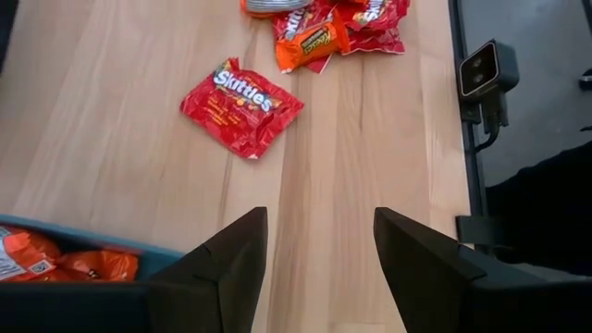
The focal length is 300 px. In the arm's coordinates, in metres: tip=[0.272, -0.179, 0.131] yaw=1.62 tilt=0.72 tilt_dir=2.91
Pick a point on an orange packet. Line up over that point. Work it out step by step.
Orange packet: at (324, 40)
Spot straight below the gripper: (270, 250)
Gap right in the image: about 0.043 m
Gap up in the image: about 0.193 m
Image right, in the arm's axes = (cos(yaw), sin(yaw)) = (cos(1.62), sin(1.62)) = (-0.049, 0.999)
Image up, in the arm's axes = (-sin(yaw), cos(yaw)) = (-0.999, -0.049)
Move = gap right * image right + gap up * image up = 0.043 * (-0.049, 0.999) + 0.193 * (-0.999, -0.049) = (-0.195, 0.033) m
New position = tip + move = (0.272, -0.179) + (-0.195, 0.033) = (0.077, -0.146) m
Distance to move = sqrt((-0.195)^2 + 0.033^2) = 0.198 m
Already lined up (within 0.02 m)? 0.198 >= 0.02, so no
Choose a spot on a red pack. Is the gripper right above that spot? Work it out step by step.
Red pack: at (243, 109)
Spot straight below the gripper: (270, 250)
Gap right in the image: about -0.028 m
Gap up in the image: about 0.117 m
Image right, in the arm's axes = (cos(yaw), sin(yaw)) = (cos(1.62), sin(1.62)) = (-0.049, 0.999)
Image up, in the arm's axes = (-sin(yaw), cos(yaw)) = (-0.999, -0.049)
Move = gap right * image right + gap up * image up = -0.028 * (-0.049, 0.999) + 0.117 * (-0.999, -0.049) = (-0.116, -0.034) m
New position = tip + move = (0.272, -0.179) + (-0.116, -0.034) = (0.156, -0.213) m
Distance to move = sqrt((-0.116)^2 + (-0.034)^2) = 0.121 m
Lined up (within 0.02 m)? 0.121 >= 0.02, so no
